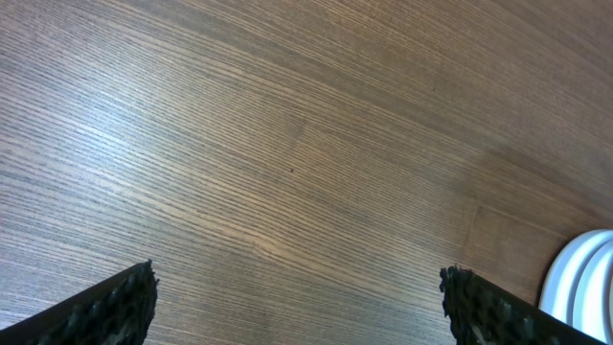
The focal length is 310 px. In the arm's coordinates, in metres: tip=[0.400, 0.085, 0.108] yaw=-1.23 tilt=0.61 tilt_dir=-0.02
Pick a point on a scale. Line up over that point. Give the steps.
Scale: pixel (586, 287)
Where the gripper would land: (262, 242)
Error right in the image ≈ 0.246 m
Error up in the image ≈ -0.035 m
Image right, in the arm's axes = (cos(yaw), sin(yaw)) = (cos(-1.23), sin(-1.23)) = (0.334, -0.942)
Image up, in the arm's axes = (-sin(yaw), cos(yaw)) = (0.942, 0.334)
Move = error right × image right + error up × image up = 0.246 × (0.334, -0.942) + (-0.035) × (0.942, 0.334) = (0.049, -0.243) m
New position = tip + move = (0.400, 0.085) + (0.049, -0.243) = (0.449, -0.158) m
Length of the move = √(0.049² + (-0.243)²) = 0.248 m
Already lined up (within 0.02 m)? 0.248 ≥ 0.02, so no
